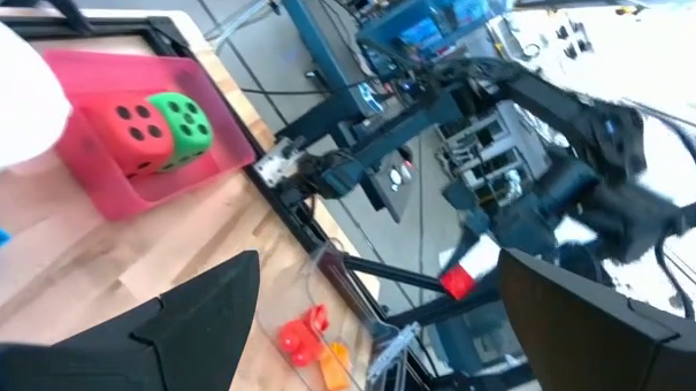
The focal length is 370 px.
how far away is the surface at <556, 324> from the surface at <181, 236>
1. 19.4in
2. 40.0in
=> 1
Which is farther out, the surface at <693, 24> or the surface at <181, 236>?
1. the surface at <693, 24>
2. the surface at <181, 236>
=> 1
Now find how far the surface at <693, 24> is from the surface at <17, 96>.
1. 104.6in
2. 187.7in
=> 2
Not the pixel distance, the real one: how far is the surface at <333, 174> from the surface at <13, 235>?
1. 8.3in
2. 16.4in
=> 2
